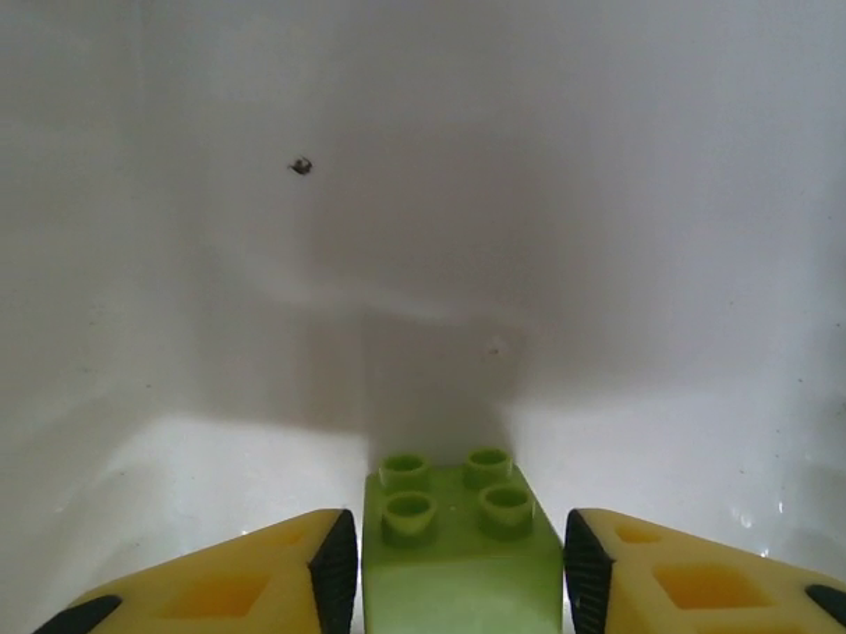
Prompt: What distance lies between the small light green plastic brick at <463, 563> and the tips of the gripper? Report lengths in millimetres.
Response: 12 mm

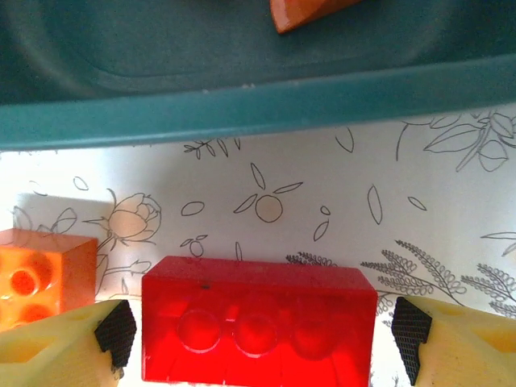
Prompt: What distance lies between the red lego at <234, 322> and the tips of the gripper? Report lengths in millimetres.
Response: 11 mm

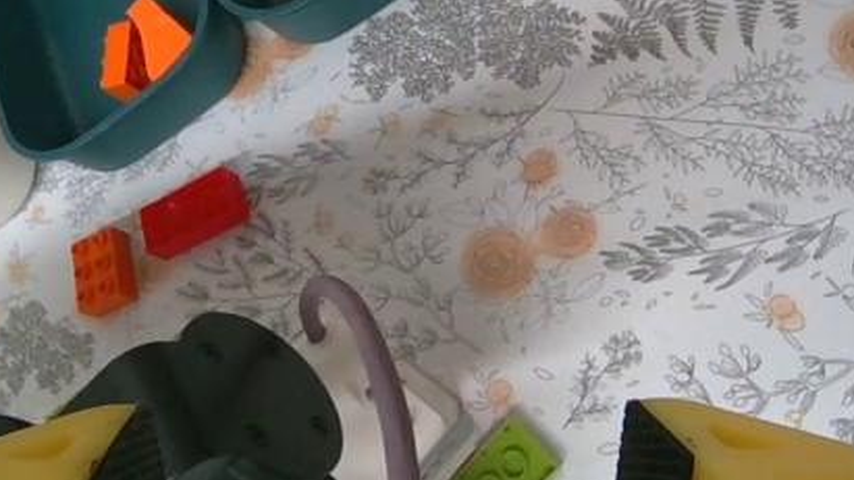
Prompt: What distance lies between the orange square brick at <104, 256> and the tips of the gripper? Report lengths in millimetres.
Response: 450 mm

